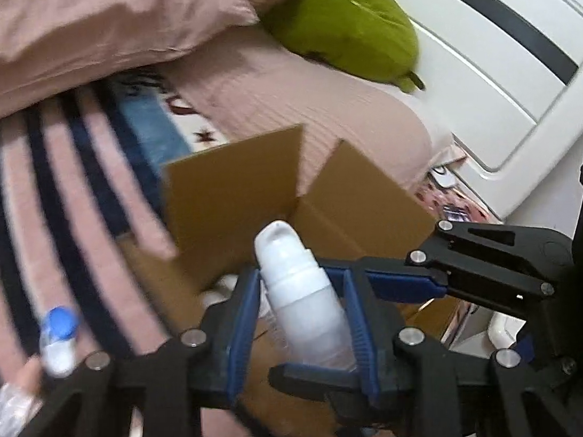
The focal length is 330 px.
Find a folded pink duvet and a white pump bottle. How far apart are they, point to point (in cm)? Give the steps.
Folded pink duvet: at (52, 6), depth ≈ 28.2 cm
White pump bottle: at (297, 289), depth ≈ 11.1 cm
Gap in the image plane ≈ 42.5 cm
Depth gap = 28.2 - 11.1 = 17.1 cm
Total distance = √(gap in the image plane² + depth gap²) = √(42.5² + 17.1²) = 45.8 cm
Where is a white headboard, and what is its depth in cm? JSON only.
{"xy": [489, 6], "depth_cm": 54.5}
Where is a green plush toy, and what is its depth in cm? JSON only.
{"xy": [350, 27], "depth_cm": 56.3}
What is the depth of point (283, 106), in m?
0.476
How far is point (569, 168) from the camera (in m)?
0.586
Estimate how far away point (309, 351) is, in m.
0.105
